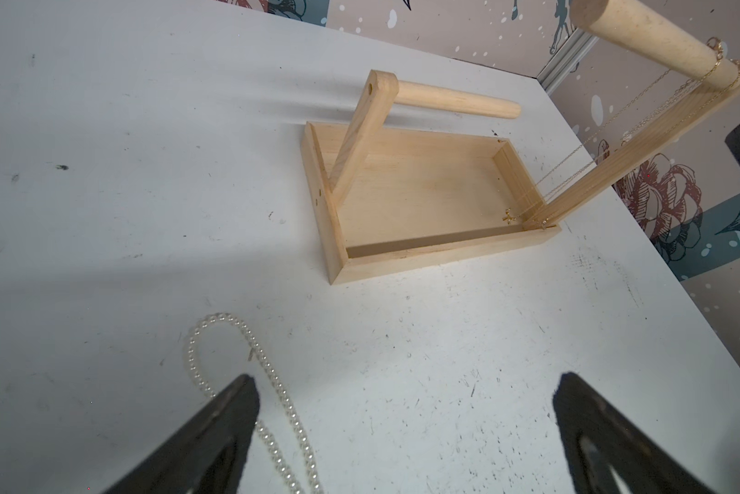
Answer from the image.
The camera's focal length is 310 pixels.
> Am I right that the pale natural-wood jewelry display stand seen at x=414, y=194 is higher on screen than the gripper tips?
Yes.
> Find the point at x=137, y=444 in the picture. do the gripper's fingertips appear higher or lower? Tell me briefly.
The gripper's fingertips are higher in the picture.
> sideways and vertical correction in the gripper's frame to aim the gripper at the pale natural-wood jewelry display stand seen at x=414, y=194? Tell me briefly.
Shift 12 mm to the right and 61 mm down.
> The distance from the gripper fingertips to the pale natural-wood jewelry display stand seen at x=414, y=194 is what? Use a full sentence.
The fingertips are 285 mm from the pale natural-wood jewelry display stand.
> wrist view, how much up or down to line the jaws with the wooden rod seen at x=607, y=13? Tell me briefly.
I'd say 99 mm up.
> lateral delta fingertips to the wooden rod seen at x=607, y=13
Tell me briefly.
85 mm to the right or so.
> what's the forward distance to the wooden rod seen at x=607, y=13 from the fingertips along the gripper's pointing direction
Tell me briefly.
I'd say 88 mm.
